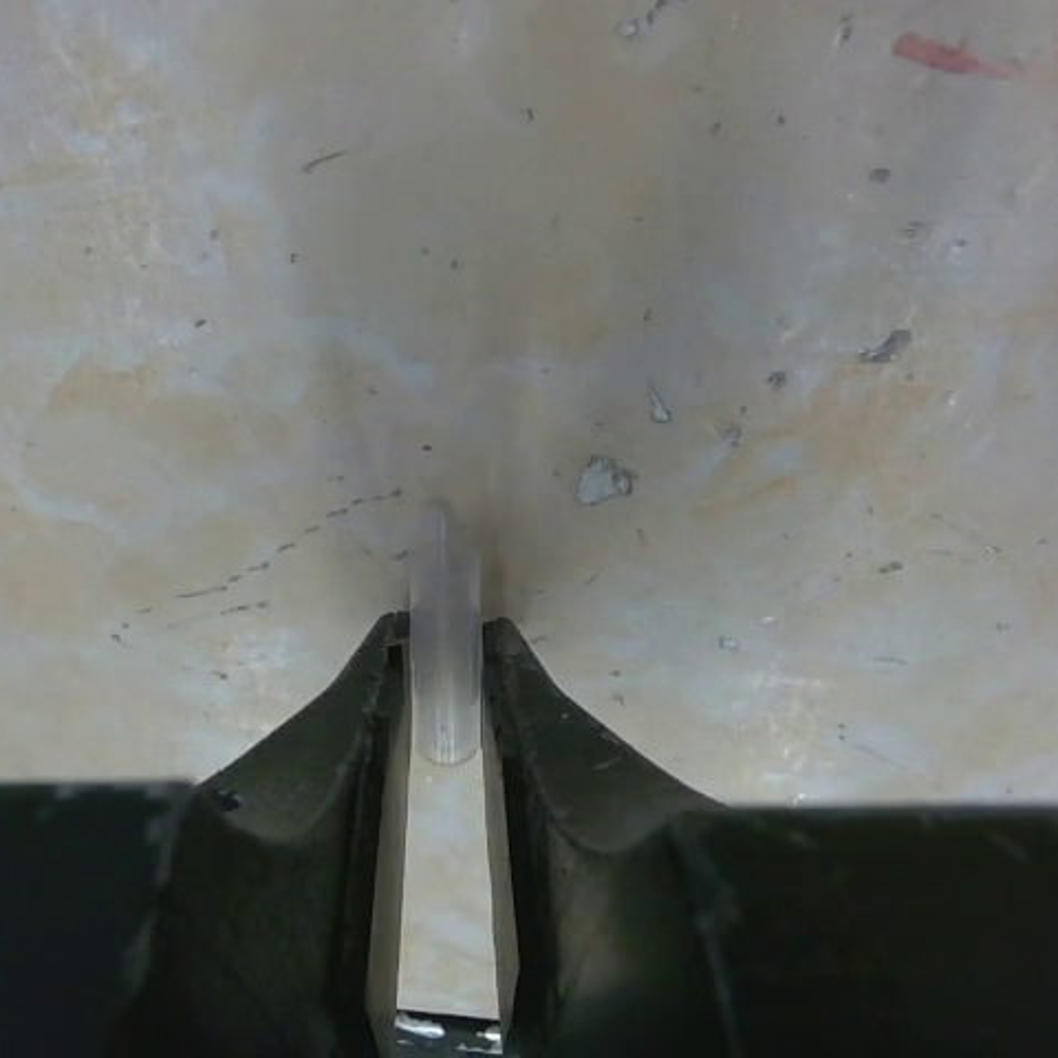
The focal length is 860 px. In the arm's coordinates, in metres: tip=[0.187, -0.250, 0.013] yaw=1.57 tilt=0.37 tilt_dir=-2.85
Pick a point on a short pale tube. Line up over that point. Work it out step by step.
Short pale tube: at (448, 583)
Going straight down, the gripper lands at: (450, 632)
Gap right in the picture ≈ 0.000 m
Gap up in the picture ≈ 0.010 m
Picture right, in the arm's axes = (cos(yaw), sin(yaw)) = (cos(1.57), sin(1.57)) = (0.001, 1.000)
Picture up, in the arm's axes = (-sin(yaw), cos(yaw)) = (-1.000, 0.001)
Move = gap right × picture right + gap up × picture up = 0.000 × (0.001, 1.000) + 0.010 × (-1.000, 0.001) = (-0.010, 0.000) m
New position = tip + move = (0.187, -0.250) + (-0.010, 0.000) = (0.177, -0.250) m
Distance to move = √((-0.010)² + 0.000²) = 0.010 m
Lined up already (within 0.02 m)? 0.010 < 0.02, so yes
